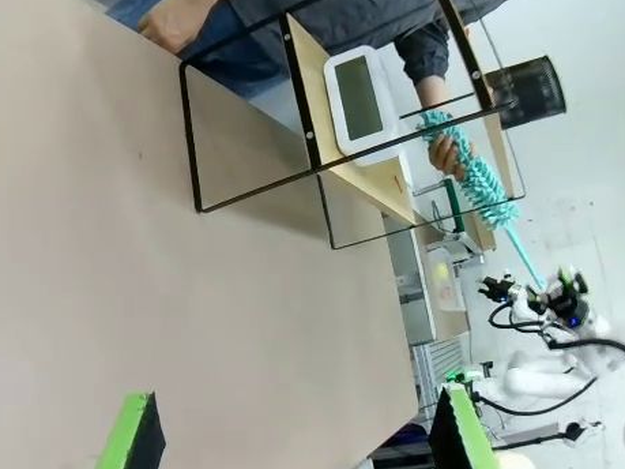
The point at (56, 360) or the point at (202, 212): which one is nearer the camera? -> point at (56, 360)
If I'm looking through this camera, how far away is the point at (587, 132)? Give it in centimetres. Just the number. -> 330.4
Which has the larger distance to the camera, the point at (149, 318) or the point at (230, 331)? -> point at (230, 331)
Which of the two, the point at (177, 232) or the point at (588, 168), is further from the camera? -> point at (588, 168)
